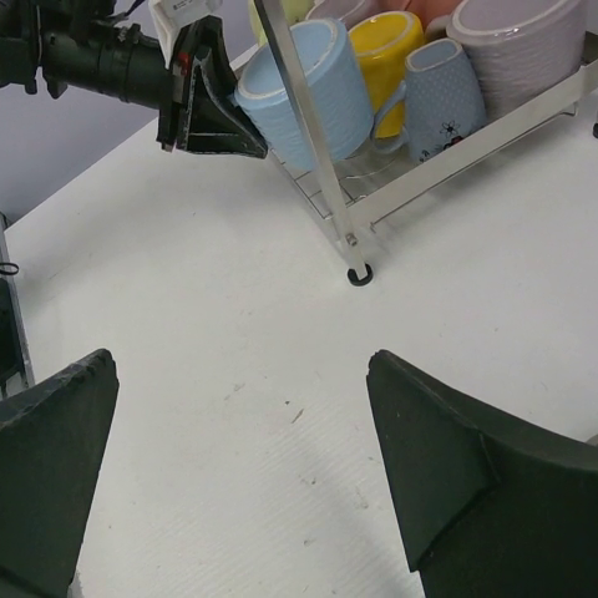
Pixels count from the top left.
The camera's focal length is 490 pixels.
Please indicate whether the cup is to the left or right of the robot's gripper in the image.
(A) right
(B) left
A
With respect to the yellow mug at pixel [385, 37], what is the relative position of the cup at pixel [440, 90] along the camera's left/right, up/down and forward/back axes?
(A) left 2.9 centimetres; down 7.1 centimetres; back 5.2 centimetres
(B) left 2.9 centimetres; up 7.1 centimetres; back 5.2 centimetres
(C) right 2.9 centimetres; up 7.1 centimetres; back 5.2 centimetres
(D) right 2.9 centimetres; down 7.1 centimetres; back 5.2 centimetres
D
